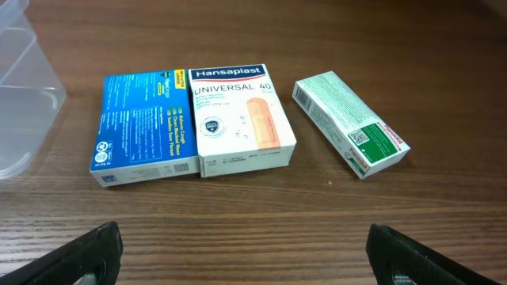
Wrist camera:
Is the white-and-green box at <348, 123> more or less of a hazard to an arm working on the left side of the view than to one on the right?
less

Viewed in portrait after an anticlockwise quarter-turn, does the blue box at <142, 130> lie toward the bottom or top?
bottom

